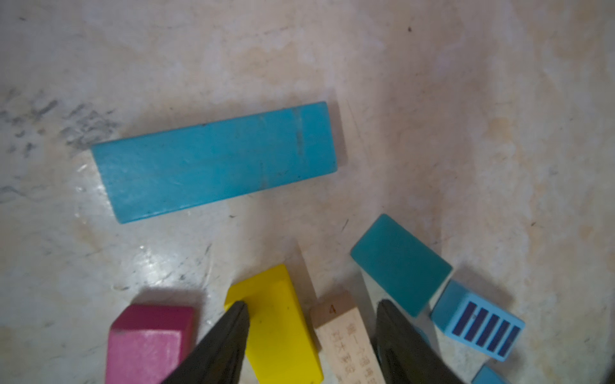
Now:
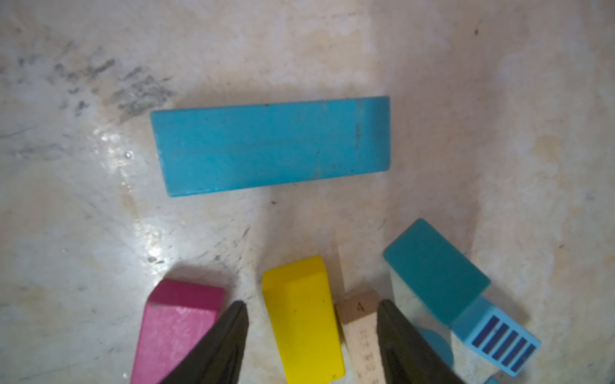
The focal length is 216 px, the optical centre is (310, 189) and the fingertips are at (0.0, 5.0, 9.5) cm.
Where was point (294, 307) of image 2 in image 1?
[259, 317]
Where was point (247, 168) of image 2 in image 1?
[193, 187]
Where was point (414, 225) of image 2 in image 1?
[377, 221]
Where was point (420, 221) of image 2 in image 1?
[383, 216]
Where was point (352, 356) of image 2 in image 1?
[329, 359]
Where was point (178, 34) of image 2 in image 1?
[116, 69]
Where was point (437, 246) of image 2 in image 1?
[400, 239]
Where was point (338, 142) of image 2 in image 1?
[280, 151]
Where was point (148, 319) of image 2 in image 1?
[113, 346]
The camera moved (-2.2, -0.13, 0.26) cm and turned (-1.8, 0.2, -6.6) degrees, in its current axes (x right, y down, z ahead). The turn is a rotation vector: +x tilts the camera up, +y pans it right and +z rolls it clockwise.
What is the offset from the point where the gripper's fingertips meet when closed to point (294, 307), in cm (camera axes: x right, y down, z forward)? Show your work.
In image 1: (259, 317)
Lens distortion: small
Without the rotation = (259, 317) rotated by (1.8, -0.2, 6.6) degrees = (245, 302)
Disparity in x = 245 - 294 = -49 px
Pixels from centre = 245 - 310 = -65 px
Depth = (focal length * move right - pixels from centre * move ahead) / disparity = (216 * (-2.2) - (-65) * 0.26) / (-49) = (-475.2 - (-16.9)) / (-49) = -458.3 / (-49) = 9.4 cm
Right of the camera ~ -0.7 cm
Down from the camera ~ 4.8 cm
Offset = (right, down, depth) - fingertips = (-0.7, 4.8, 9.4) - (0.0, 5.0, 9.5) = (-0.7, -0.2, -0.1) cm
Between the fingers? yes
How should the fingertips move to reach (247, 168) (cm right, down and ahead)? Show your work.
In image 1: (193, 187)
Lens distortion: small
Without the rotation = (193, 187) rotated by (1.8, -0.2, 6.6) degrees = (193, 167)
Disparity in x = 193 - 247 = -54 px
Pixels from centre = 193 - 310 = -117 px
Depth = (focal length * move right - pixels from centre * move ahead) / disparity = (216 * (-2.2) - (-117) * 0.26) / (-54) = (-475.2 - (-30.42)) / (-54) = -444.78 / (-54) = 8.2 cm
Right of the camera = (x - centre x) * depth / focal length = (247 - 310) * 8.2 / 216 = -2.4 cm
Down from the camera = (y - centre y) * depth / focal length = (168 - 189) * 8.2 / 216 = -0.8 cm
Offset = (right, down, depth) - fingertips = (-2.4, -0.8, 8.2) - (0.0, 5.0, 9.5) = (-2.4, -5.8, -1.3) cm
Between the fingers? no
